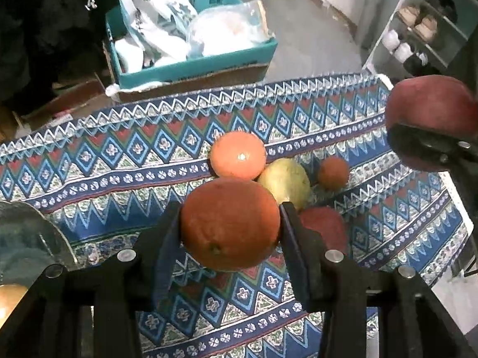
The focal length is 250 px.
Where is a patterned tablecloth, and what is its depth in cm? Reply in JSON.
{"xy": [105, 176], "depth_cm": 27.7}
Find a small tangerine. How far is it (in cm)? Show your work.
Position in the image: (333, 173)
Edge pixels: (328, 191), (338, 156)
Size in pixels = sqrt((338 - 328)**2 + (191 - 156)**2) = 36 px
Real size ~ 4.9 cm
Distance = focal length * real size / size in pixels = 250 * 4.9 / 36 = 34.0 cm
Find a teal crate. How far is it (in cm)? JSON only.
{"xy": [197, 65], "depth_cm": 47.3}
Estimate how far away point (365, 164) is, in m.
0.378
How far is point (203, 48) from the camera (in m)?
0.505
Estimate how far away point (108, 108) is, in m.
0.328
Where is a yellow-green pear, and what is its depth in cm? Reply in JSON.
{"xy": [286, 181], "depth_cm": 27.5}
